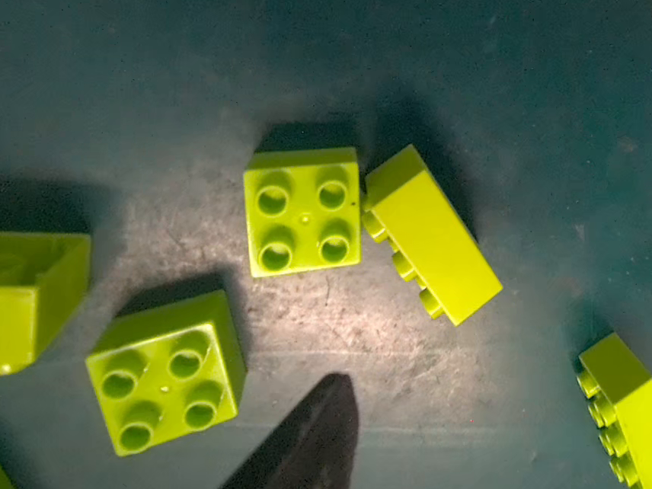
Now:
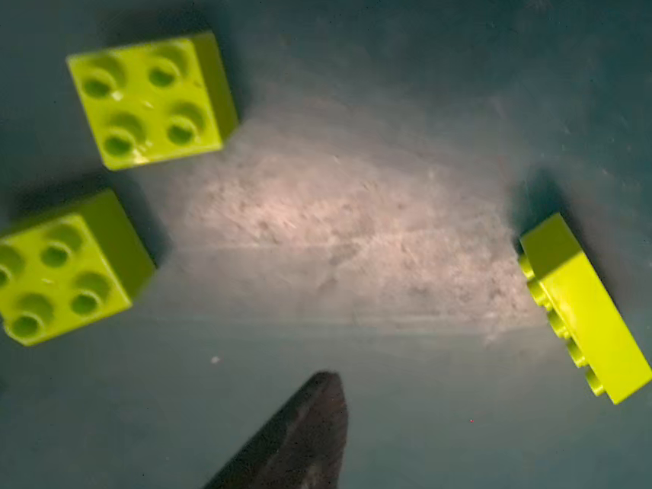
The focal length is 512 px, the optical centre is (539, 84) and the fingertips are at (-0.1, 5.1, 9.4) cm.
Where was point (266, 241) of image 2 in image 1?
[356, 348]
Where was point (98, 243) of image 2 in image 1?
[220, 350]
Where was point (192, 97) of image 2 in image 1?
[347, 215]
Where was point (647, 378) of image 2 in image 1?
out of view
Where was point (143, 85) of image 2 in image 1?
[312, 204]
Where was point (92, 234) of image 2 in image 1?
[217, 341]
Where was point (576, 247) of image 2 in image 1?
[644, 369]
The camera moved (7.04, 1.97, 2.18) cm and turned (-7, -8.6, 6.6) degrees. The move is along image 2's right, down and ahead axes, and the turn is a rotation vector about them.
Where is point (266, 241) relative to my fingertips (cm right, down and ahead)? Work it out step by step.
In image 1: (356, 348)
Lens distortion: small
Corrected for the turn = (356, 348) rotated by (7, 8.6, -6.6) degrees = (471, 279)
Disparity in x = 471 - 266 = 205 px
Pixels from centre = 471 - 539 = -68 px
Depth = (focal length · move right - pixels from centre · move ahead) / disparity = (512 · 7.04 - (-68) · 2.18) / 205 = (3604.48 - (-148.24)) / 205 = 3752.72 / 205 = 18.3 cm
Right of the camera ≈ -9.7 cm
Down from the camera ≈ 5.2 cm
Offset = (right, down, depth) - fingertips = (-9.7, 5.2, 18.3) - (-0.1, 5.1, 9.4) = (-9.6, 0.1, 8.9) cm
Is that point where the fingertips would close? no
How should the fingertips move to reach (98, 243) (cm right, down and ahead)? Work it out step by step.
In image 1: (220, 350)
Lens distortion: small
Corrected for the turn = (220, 350) rotated by (7, 8.6, -6.6) degrees = (356, 286)
Disparity in x = 356 - 98 = 258 px
Pixels from centre = 356 - 539 = -183 px
Depth = (focal length · move right - pixels from centre · move ahead) / disparity = (512 · 7.04 - (-183) · 2.18) / 258 = (3604.48 - (-398.94)) / 258 = 4003.42 / 258 = 15.5 cm
Right of the camera ≈ -13.4 cm
Down from the camera ≈ 4.4 cm
Offset = (right, down, depth) - fingertips = (-13.4, 4.4, 15.5) - (-0.1, 5.1, 9.4) = (-13.3, -0.7, 6.1) cm
Is that point where the fingertips would close? no
